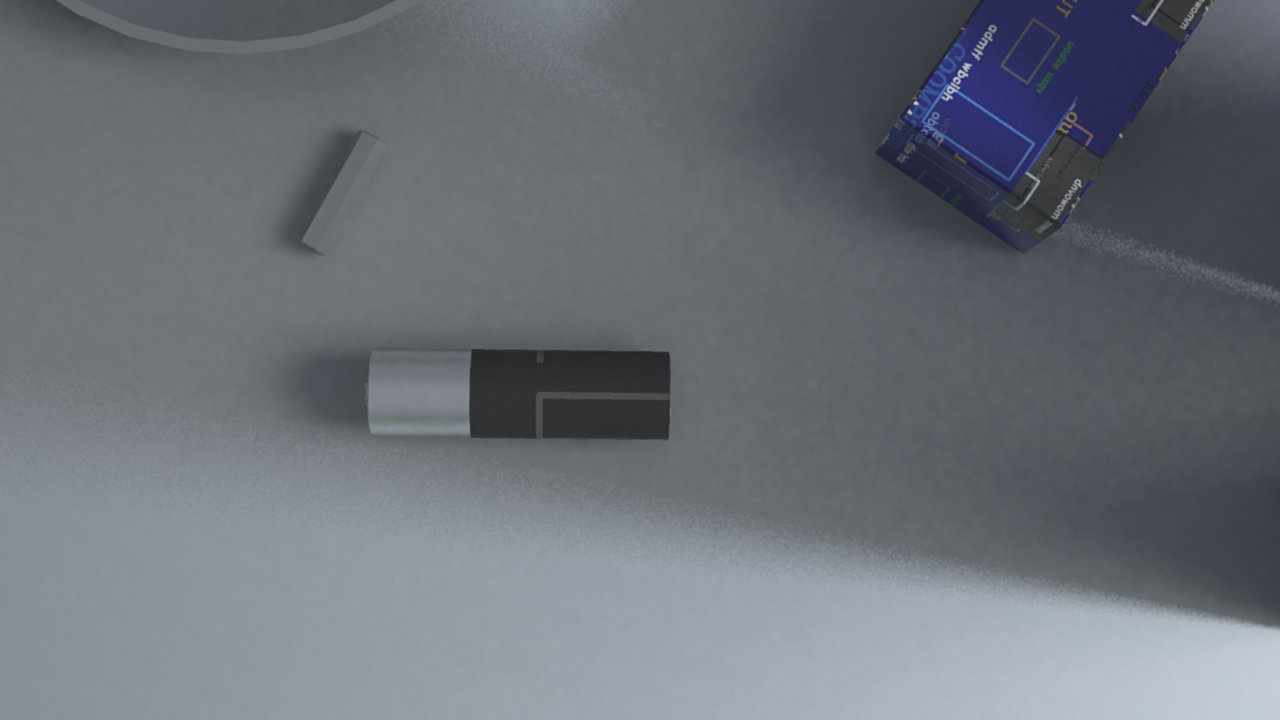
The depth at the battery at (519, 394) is 18.2 inches.
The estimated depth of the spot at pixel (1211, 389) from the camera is 19.2 inches.
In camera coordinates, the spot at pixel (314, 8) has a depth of 18.6 inches.
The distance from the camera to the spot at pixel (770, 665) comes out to 18.9 inches.
